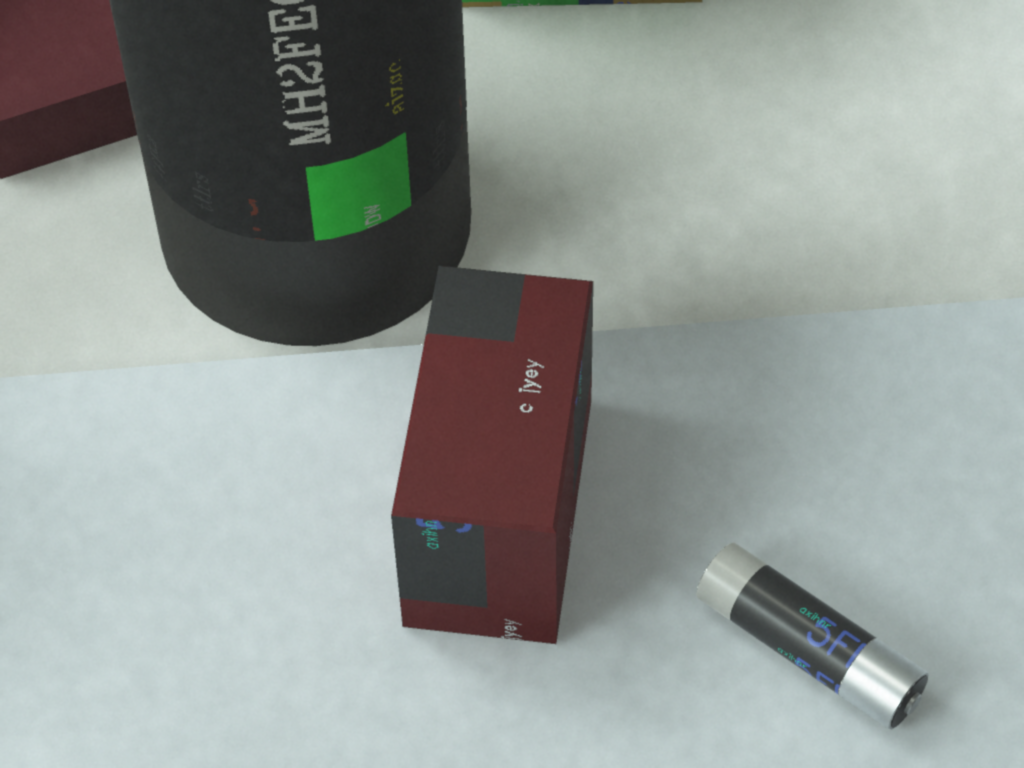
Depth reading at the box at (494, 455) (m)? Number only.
0.521
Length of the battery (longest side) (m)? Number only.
0.052
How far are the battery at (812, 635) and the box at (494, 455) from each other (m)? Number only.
0.077
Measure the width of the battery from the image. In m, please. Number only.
0.014
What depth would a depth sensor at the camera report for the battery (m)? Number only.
0.534
